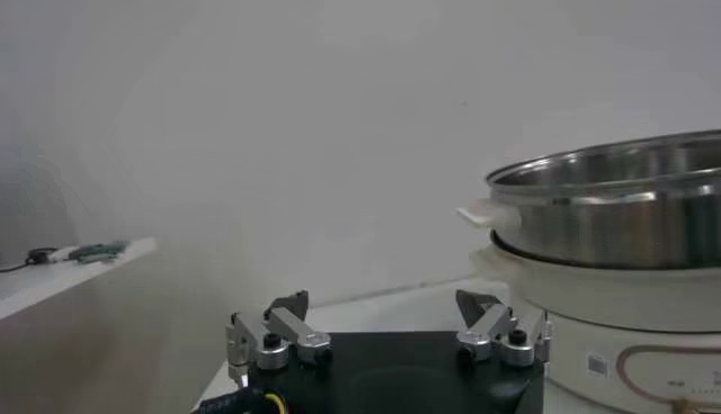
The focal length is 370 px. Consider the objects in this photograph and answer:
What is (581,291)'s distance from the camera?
327 mm

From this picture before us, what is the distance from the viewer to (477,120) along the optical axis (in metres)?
0.681

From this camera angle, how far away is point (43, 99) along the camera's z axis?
2.246 ft

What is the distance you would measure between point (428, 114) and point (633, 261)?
453mm

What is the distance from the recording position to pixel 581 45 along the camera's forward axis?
65.3 centimetres

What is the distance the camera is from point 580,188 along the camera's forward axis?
12.18 inches

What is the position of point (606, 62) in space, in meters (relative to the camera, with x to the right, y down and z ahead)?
(0.438, -0.268, 0.656)

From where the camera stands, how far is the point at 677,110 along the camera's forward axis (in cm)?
65.7

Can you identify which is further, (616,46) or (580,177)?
(616,46)

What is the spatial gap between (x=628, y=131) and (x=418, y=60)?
40.4 cm

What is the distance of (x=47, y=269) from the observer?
1.670 feet

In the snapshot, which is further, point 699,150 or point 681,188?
point 699,150

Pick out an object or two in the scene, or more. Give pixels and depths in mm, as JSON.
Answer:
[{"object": "steamer", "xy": [614, 213], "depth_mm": 296}]

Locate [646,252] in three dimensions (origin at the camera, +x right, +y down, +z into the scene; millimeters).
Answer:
(225, 31, 291)

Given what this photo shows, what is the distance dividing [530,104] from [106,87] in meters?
0.778

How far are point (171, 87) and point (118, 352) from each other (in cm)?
56.1

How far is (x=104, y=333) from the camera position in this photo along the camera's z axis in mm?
772

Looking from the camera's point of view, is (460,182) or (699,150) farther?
(460,182)
